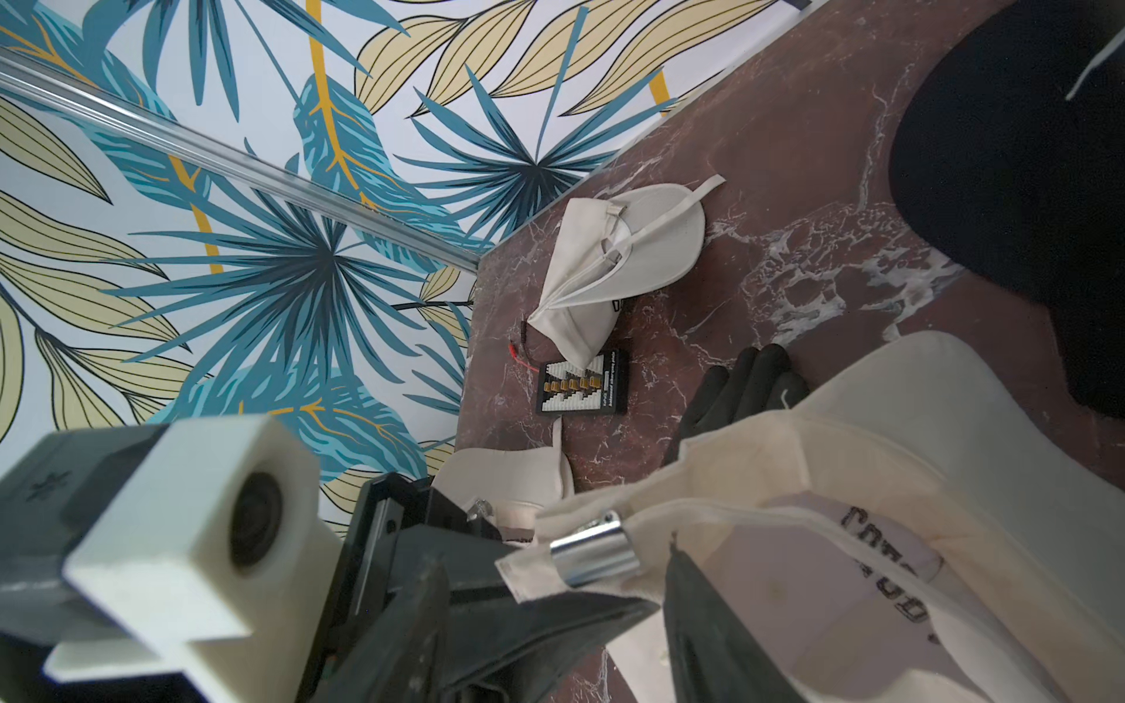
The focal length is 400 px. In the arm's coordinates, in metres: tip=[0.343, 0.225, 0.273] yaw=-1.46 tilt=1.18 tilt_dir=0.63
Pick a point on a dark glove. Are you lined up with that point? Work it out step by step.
Dark glove: at (759, 386)
Where the gripper would land, going straight down: (607, 570)
Offset right in the image: about -0.037 m, after correcting for the viewing angle (in raw pixels, the point is right of the landing spot)
Offset up in the image: about 0.114 m
Image right, in the arm's axes = (cos(yaw), sin(yaw)) = (cos(-1.46), sin(-1.46)) = (0.111, -0.994)
Image up, in the arm's axes = (-sin(yaw), cos(yaw)) = (0.994, 0.111)
Move = offset right * image right + offset up * image up = -0.037 * (0.111, -0.994) + 0.114 * (0.994, 0.111) = (0.109, 0.049) m
Target = tip + move = (0.343, 0.225) + (0.109, 0.049) = (0.452, 0.274) m
Length of the move = sqrt(0.109^2 + 0.049^2) = 0.120 m
Lined up (within 0.02 m)? 0.120 >= 0.02, so no
